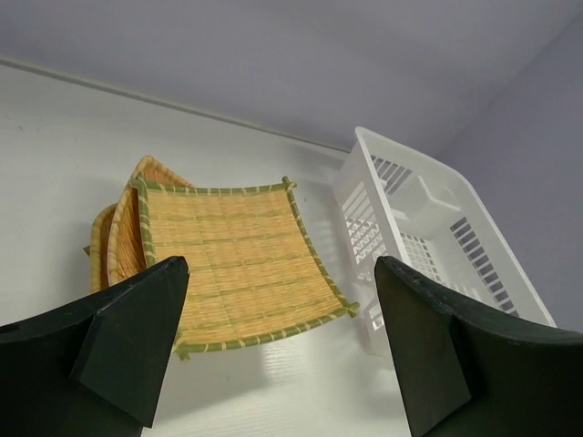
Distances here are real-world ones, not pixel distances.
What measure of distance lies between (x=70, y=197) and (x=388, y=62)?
658mm

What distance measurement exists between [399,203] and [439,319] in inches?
28.07

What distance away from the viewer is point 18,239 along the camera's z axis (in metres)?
0.391

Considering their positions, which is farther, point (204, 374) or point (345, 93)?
point (345, 93)

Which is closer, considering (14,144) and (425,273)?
(14,144)

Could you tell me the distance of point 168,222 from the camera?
0.407 meters

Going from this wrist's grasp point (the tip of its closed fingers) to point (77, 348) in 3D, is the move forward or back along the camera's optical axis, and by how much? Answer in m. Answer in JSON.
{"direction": "back", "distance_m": 0.073}

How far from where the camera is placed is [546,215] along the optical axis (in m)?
0.790

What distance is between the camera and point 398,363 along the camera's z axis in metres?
0.123

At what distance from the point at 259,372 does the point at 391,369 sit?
0.218 metres

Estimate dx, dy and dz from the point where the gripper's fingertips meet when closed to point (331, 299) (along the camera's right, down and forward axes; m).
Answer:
(0.049, 0.072, 0.265)

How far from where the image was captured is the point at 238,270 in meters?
0.405

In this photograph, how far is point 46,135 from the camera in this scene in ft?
1.615

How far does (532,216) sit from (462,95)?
339 millimetres

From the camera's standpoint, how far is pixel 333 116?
846 mm

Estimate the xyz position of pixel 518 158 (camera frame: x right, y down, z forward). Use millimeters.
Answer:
(543, -157, 854)

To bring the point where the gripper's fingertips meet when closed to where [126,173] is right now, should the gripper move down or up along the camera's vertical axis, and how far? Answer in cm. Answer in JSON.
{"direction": "up", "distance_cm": 9.0}

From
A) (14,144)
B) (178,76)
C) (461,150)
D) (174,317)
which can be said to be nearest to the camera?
(174,317)

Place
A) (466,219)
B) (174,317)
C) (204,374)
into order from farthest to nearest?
(466,219), (204,374), (174,317)

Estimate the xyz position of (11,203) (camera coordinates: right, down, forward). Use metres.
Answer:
(-0.330, -0.024, 0.411)

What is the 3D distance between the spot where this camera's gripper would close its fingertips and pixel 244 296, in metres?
0.247

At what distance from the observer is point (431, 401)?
0.093m

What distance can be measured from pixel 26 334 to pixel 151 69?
0.688 m

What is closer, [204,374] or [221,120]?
[204,374]

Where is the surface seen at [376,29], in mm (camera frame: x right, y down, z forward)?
(162, -382, 696)

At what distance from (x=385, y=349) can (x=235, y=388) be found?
0.241 m

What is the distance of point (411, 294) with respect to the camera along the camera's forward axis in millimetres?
107
